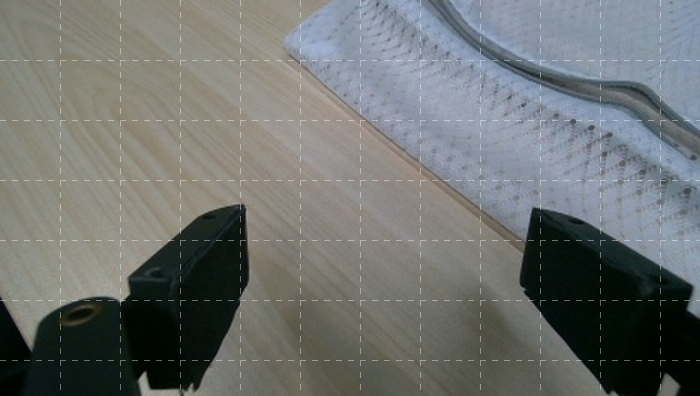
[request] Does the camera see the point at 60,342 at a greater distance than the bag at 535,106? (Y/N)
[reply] N
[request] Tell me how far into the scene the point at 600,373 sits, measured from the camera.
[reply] 69 mm
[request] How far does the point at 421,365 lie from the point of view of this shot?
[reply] 105 mm
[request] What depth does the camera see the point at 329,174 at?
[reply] 139 mm
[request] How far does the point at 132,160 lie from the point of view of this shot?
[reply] 146 mm
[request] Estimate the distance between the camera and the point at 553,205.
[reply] 127 mm
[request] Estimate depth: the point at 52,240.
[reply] 130 mm
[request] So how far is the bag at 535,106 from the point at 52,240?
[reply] 193 mm
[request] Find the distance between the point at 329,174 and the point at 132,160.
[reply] 82 mm
